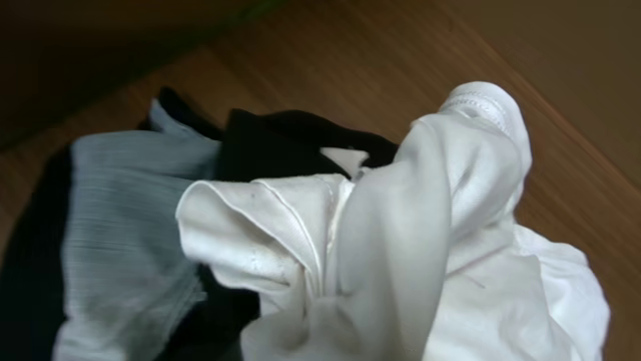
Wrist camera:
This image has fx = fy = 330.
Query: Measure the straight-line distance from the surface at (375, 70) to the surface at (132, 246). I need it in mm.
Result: It comes to 292 mm.
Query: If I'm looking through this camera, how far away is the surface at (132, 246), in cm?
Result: The depth is 21 cm.
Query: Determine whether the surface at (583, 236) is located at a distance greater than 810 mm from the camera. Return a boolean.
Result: false
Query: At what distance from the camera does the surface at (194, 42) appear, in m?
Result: The surface at (194, 42) sits about 0.34 m away.
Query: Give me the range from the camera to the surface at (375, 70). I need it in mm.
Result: 365 mm from the camera.
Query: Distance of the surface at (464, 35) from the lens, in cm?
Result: The depth is 40 cm.
